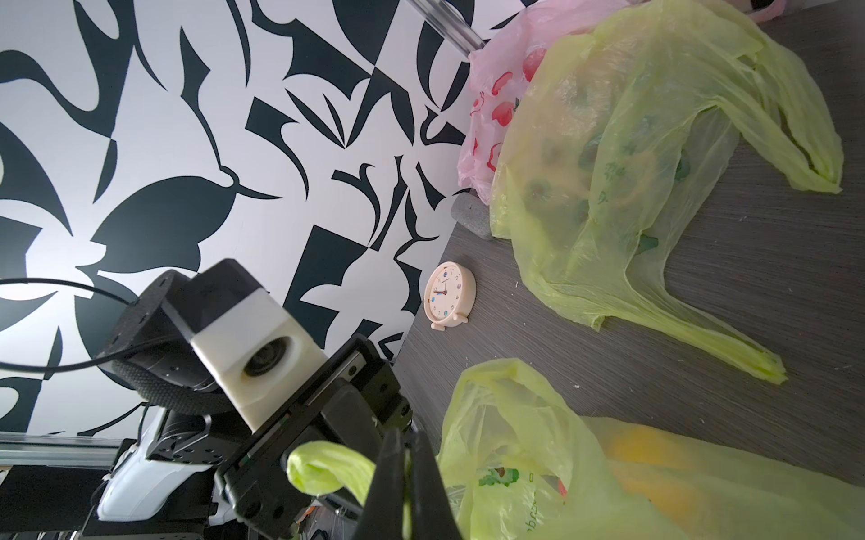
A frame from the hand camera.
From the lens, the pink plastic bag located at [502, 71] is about 21.8 inches away.
